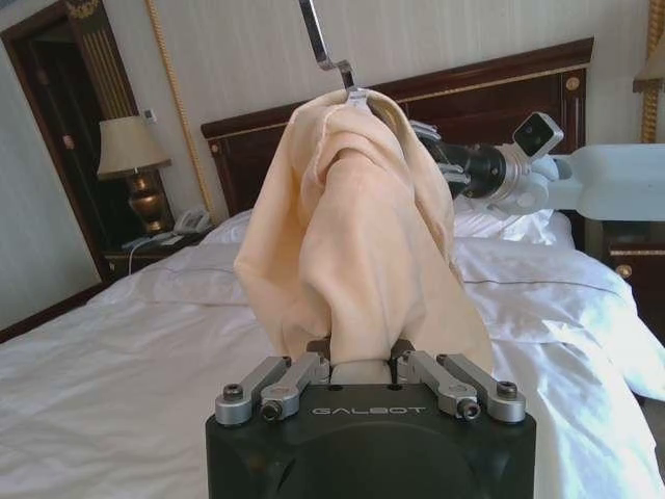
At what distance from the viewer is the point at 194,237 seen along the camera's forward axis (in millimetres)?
2345

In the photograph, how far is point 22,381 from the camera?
3.664 ft

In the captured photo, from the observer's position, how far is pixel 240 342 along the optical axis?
1.07m

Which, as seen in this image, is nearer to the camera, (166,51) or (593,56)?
(593,56)

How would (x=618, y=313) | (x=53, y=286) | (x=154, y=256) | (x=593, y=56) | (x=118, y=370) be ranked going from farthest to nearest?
(x=53, y=286), (x=154, y=256), (x=593, y=56), (x=118, y=370), (x=618, y=313)

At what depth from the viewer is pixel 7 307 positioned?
9.974 feet

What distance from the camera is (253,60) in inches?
85.04

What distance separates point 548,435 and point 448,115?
4.809ft

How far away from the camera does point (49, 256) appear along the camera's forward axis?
3.29 m

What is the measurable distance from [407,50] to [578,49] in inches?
26.27

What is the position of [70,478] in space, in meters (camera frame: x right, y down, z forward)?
(-0.466, 0.394, 0.715)

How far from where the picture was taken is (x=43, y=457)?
0.78 meters

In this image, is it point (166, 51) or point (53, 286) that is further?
point (53, 286)

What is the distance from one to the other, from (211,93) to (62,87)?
171.9 cm

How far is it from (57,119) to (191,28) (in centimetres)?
172.0

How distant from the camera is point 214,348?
106.3cm

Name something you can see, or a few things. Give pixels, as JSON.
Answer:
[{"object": "hook", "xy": [319, 43]}, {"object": "clothes", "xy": [353, 230]}]

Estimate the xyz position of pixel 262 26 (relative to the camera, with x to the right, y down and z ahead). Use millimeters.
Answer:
(-366, -1159, 2064)
